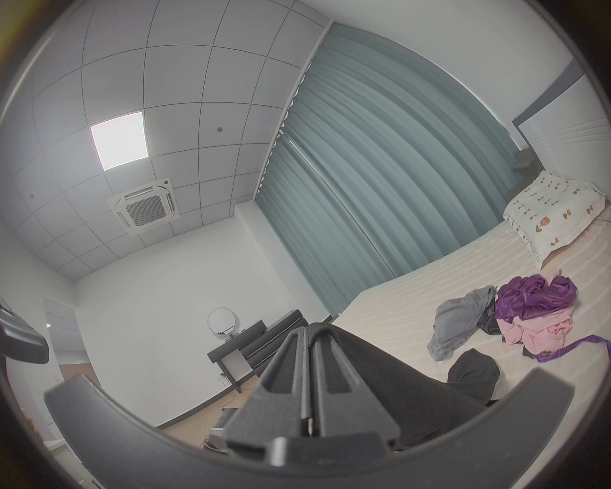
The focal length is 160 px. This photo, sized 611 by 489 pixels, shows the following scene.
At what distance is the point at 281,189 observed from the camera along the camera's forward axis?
2.676m

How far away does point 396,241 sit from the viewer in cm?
161.4

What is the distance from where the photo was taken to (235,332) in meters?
2.487

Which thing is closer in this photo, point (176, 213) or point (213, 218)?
point (176, 213)

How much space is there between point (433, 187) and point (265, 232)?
2.799m

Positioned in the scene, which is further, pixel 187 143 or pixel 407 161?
pixel 187 143

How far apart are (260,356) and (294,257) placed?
1812mm

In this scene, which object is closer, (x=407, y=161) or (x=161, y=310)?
(x=407, y=161)

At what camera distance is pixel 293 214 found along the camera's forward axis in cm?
266.9

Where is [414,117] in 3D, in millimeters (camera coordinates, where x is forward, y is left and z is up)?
(1033, -941, 1091)

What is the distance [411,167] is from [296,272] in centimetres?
249.1

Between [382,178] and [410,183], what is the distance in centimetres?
27.9

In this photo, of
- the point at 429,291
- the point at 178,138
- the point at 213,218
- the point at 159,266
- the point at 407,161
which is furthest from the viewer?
the point at 213,218

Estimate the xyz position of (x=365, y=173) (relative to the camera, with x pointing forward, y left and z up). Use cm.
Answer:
(158.8, -63.1, 74.7)

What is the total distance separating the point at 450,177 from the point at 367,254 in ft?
3.978

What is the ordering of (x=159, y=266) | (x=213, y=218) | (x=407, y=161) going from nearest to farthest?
(x=407, y=161) < (x=159, y=266) < (x=213, y=218)

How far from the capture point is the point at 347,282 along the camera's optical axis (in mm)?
2357

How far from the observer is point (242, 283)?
290.7 cm

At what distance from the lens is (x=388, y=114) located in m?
1.169

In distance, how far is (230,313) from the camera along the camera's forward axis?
2.585 metres

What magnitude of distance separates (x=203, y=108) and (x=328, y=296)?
3.216 m

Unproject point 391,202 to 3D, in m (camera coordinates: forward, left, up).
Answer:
(1.511, -0.865, 0.422)

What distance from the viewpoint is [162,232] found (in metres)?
2.398
